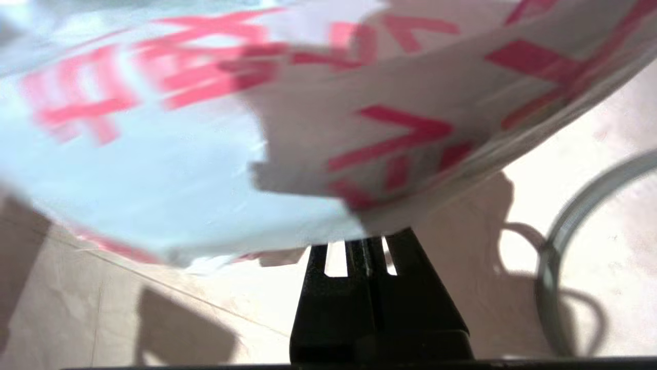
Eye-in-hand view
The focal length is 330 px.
<question>What's the range from the camera to point <293, 271>? Round it.</question>
<answer>Roughly 36 centimetres</answer>
<question>What distance is point <521, 251> from the camera at? Round it.</question>
<answer>Roughly 30 centimetres</answer>
<question>What's the depth to point <126, 354>? Round it.</question>
<answer>Roughly 45 centimetres</answer>
<question>How far is point <261, 293> from where the picture was taken? Round it.</question>
<answer>Roughly 38 centimetres</answer>
<question>how far point <545, 161> from point <521, 251>
Round it.</question>
<answer>Roughly 8 centimetres</answer>
<question>Estimate the real-world distance between point <261, 293> and point <293, 271>. Round it.</question>
<answer>Roughly 5 centimetres</answer>
<question>What's the distance from my viewpoint to point <273, 305>? Round it.</question>
<answer>Roughly 37 centimetres</answer>
<question>Determine whether point <610, 149> is positioned at a distance of less than 52 centimetres from the camera.</question>
<answer>Yes</answer>
